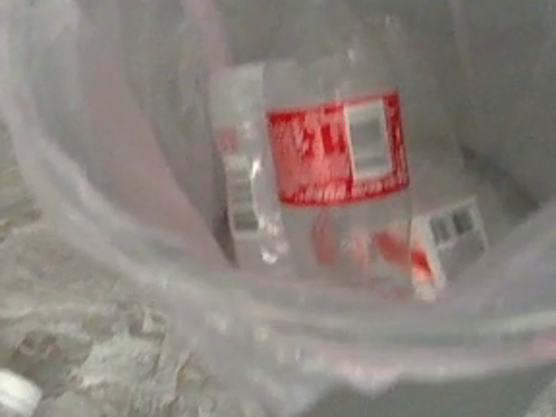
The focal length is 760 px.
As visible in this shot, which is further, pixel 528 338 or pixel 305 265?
pixel 305 265

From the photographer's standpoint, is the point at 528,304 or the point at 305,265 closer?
the point at 528,304

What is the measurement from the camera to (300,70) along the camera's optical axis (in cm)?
36.2

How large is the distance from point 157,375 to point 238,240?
4.87 inches

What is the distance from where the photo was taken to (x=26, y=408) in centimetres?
43.7

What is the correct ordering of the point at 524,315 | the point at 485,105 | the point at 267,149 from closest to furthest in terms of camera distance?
the point at 524,315, the point at 267,149, the point at 485,105

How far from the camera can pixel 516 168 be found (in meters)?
0.498

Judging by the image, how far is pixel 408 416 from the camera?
0.457 meters

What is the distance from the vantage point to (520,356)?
195mm

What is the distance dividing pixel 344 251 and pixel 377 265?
22 mm

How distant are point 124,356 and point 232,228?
13.5cm

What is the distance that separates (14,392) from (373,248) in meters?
0.228

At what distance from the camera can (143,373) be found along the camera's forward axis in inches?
18.89

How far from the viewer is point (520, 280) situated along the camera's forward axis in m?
0.202

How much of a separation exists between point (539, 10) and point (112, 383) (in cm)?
32.5

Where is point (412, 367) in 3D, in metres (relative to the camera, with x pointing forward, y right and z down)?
(0.195, 0.032, 0.039)

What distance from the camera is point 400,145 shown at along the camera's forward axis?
362 mm

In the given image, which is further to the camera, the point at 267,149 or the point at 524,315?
the point at 267,149

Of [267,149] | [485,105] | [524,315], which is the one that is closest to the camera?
[524,315]

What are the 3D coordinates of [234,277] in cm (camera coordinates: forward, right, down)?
(19.7, -1.2, 1.8)

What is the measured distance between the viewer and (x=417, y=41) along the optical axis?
438 mm

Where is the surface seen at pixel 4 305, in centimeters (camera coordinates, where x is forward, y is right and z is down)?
(51.0, -19.1, 6.9)

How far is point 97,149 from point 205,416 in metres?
0.280
